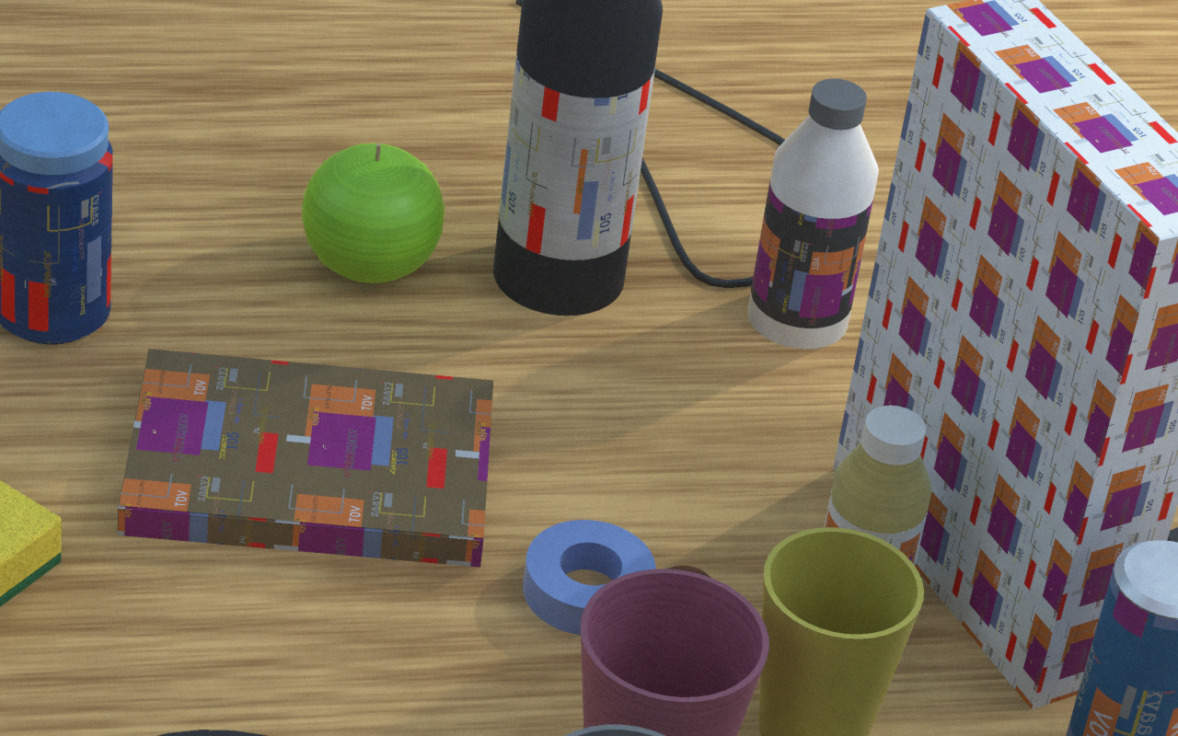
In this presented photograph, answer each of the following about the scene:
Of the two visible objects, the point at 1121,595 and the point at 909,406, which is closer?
the point at 1121,595

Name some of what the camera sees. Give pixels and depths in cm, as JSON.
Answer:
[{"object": "book", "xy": [308, 458], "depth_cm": 168.6}]

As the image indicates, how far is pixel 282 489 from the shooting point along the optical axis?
166.5cm

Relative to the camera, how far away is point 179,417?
66.94 inches

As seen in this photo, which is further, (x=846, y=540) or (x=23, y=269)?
(x=23, y=269)

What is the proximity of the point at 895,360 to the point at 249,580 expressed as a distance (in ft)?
1.15

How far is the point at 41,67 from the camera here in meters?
1.97

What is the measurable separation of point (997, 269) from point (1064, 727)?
0.24 metres

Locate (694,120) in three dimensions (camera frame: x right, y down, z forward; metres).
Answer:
(0.065, -0.153, 1.996)

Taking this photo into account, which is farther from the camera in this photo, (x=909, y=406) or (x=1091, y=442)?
(x=909, y=406)

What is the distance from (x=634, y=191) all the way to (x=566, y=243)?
0.158 feet

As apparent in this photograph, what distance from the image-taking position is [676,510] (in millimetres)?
1714

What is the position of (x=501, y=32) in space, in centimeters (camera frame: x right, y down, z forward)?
(-5.6, -21.2, 204.8)

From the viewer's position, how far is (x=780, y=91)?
203.0 centimetres

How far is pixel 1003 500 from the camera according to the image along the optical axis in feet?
5.26

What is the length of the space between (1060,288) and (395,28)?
0.65 m

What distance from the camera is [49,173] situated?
1.69 meters

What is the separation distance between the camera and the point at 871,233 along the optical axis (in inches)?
75.76
